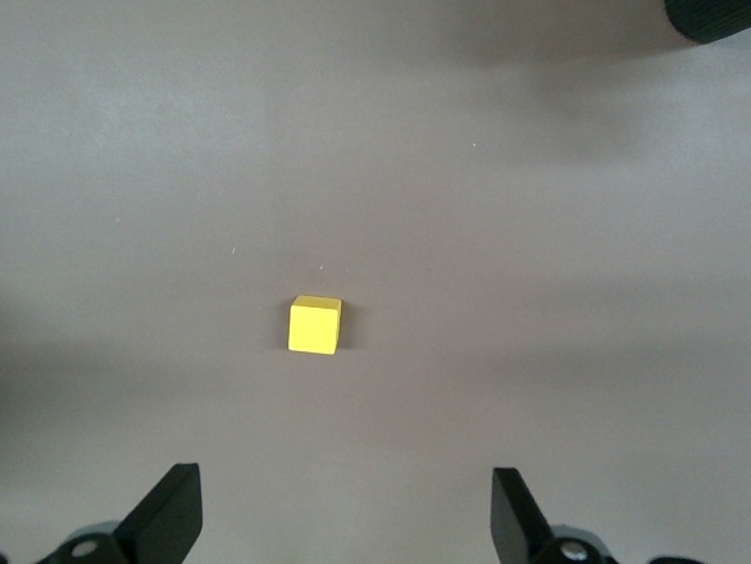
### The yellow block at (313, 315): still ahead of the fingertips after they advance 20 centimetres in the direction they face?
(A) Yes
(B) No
(A)

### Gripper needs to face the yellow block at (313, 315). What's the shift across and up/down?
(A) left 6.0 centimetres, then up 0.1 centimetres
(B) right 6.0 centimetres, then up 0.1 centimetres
(A)

